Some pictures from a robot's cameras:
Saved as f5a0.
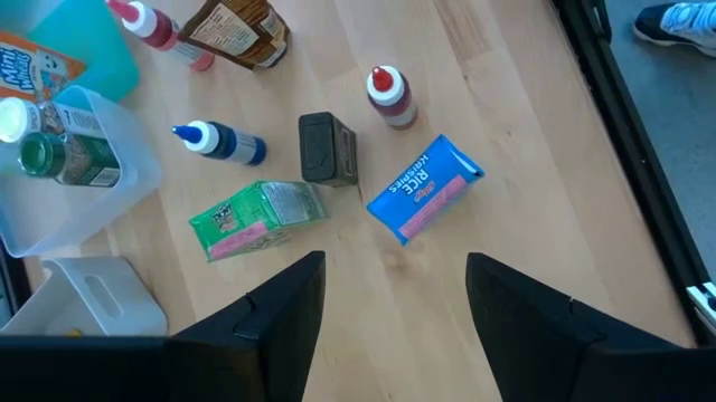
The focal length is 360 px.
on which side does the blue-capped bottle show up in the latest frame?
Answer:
left
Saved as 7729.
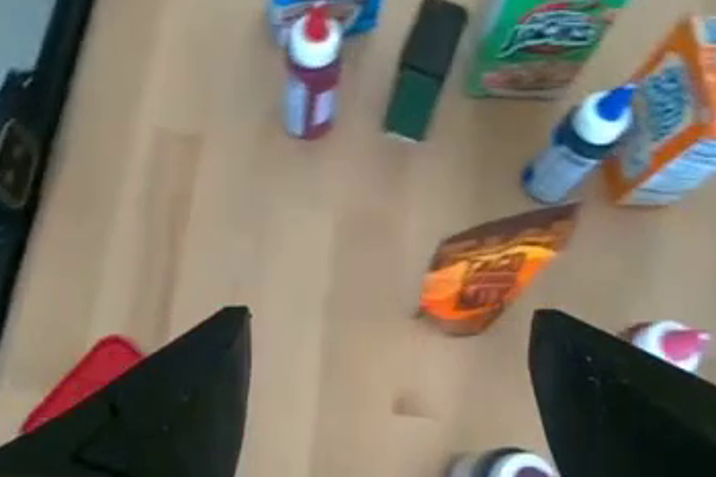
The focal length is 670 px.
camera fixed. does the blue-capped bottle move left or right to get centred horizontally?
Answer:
left
